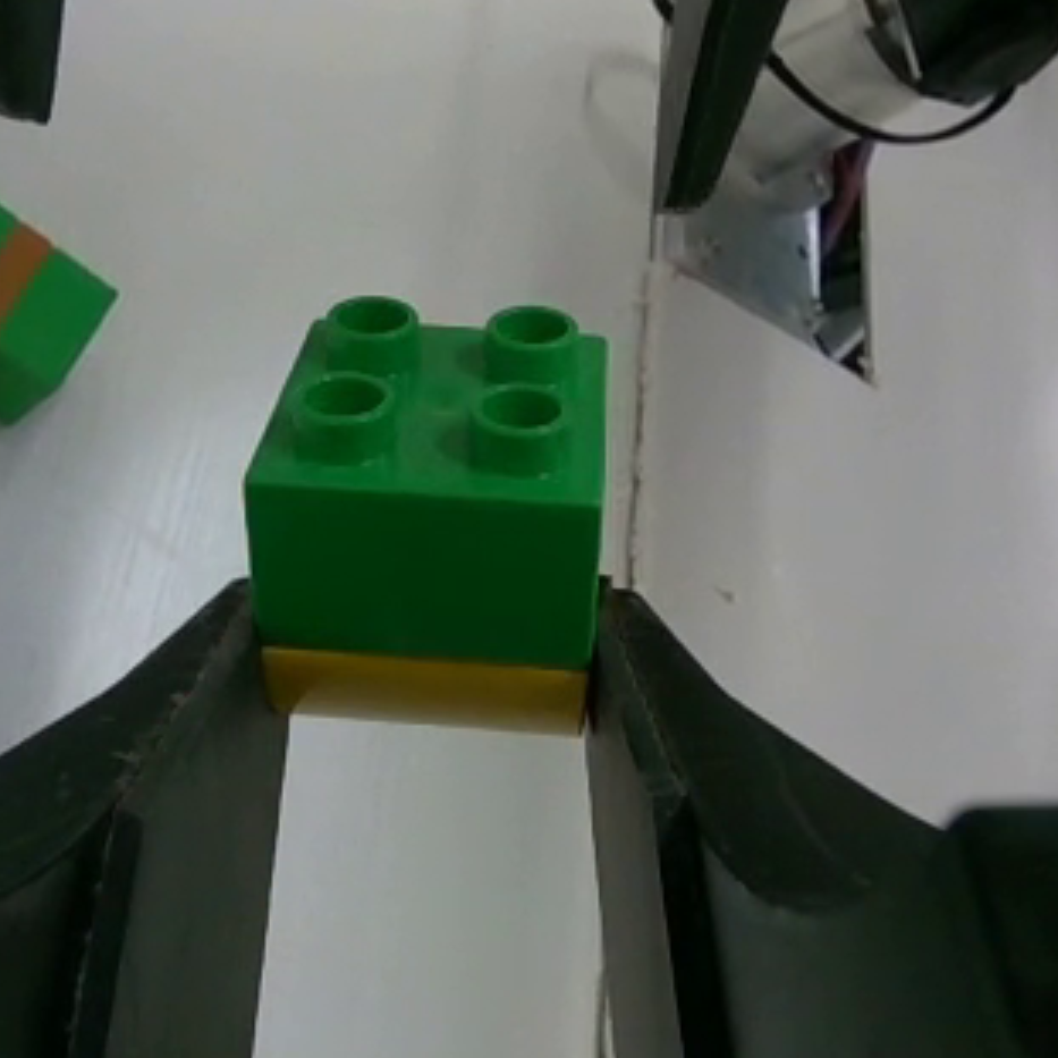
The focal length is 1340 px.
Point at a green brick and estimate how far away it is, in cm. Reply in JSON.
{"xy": [426, 477], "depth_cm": 11.6}
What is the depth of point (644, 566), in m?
0.449
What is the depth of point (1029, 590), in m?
0.601
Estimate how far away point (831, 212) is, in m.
0.587
